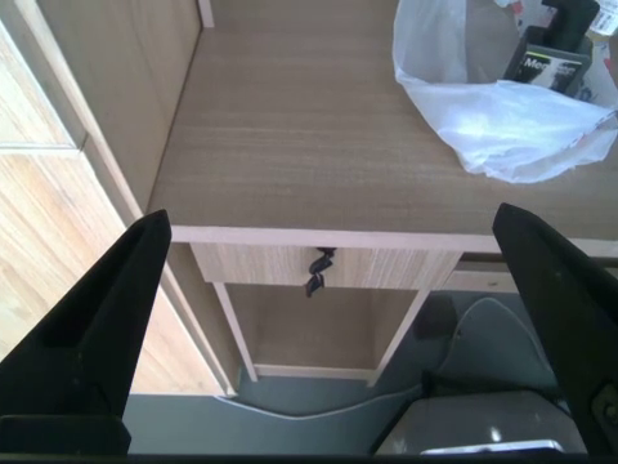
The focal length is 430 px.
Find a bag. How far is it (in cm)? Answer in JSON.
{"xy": [524, 133], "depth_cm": 38.2}
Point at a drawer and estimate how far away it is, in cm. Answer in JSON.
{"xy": [370, 268], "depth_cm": 47.3}
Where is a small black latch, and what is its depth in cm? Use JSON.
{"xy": [323, 263], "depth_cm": 42.2}
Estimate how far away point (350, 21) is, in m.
0.579
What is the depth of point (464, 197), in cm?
41.0
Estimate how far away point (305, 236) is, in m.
0.395
